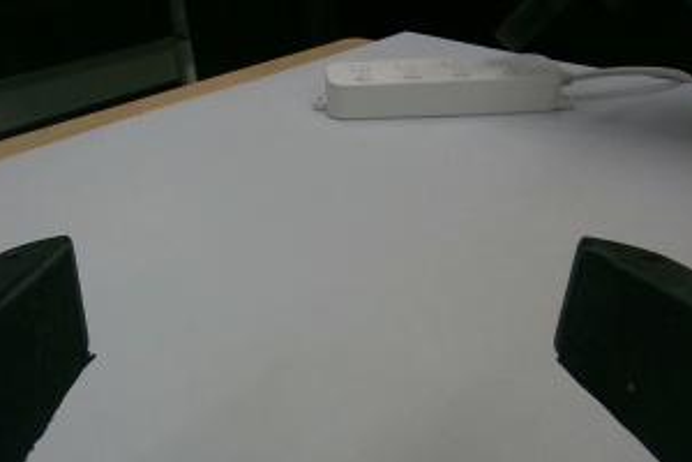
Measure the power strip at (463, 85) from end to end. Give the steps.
True span ≈ 20.4 cm
Endpoints: (325, 92), (565, 81)
Span in pixels = sqrt((565 - 325)^2 + (92 - 81)^2) = 240 px
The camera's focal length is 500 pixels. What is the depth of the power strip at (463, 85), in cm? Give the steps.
Depth = focal length * true span / span in pixels = 500 * 20.4 / 240 = 42.5 cm
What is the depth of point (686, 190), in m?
0.329
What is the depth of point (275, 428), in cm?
20.4
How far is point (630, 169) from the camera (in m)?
0.353
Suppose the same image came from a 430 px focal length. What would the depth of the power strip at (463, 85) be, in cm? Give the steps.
Depth = focal length * true span / span in pixels = 430 * 20.4 / 240 = 36.5 cm
